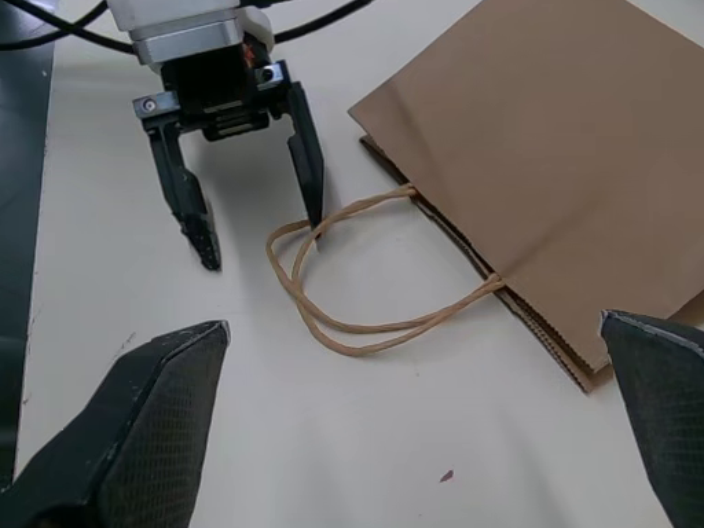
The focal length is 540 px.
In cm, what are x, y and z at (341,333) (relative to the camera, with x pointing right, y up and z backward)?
(-0.5, -3.3, -25.5)

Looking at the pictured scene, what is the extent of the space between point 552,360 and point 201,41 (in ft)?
0.665

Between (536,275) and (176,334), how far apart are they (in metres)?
0.206

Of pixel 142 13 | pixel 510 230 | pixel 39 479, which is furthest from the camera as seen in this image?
pixel 510 230

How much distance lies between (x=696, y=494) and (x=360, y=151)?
28.1cm

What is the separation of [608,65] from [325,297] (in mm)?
189

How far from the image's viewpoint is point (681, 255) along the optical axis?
0.232m

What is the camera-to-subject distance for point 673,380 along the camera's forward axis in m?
0.078

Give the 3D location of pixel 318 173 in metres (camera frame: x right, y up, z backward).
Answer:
(-0.016, 0.044, -0.269)

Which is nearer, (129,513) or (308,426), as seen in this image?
(129,513)

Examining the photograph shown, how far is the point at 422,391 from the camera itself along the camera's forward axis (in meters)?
0.238

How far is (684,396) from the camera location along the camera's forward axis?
0.247 feet

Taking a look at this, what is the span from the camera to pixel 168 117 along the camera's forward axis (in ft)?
0.862

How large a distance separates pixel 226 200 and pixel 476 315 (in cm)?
14.9

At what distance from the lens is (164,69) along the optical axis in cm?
25.3

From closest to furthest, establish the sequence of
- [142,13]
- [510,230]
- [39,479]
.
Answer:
[39,479], [142,13], [510,230]

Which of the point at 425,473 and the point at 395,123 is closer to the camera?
the point at 425,473

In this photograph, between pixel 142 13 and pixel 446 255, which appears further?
pixel 446 255

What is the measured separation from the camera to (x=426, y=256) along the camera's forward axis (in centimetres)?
28.5

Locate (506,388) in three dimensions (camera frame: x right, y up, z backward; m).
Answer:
(0.069, -0.056, -0.240)

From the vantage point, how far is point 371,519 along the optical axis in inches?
8.07

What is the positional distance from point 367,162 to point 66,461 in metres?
0.282

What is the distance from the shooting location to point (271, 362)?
0.803 ft
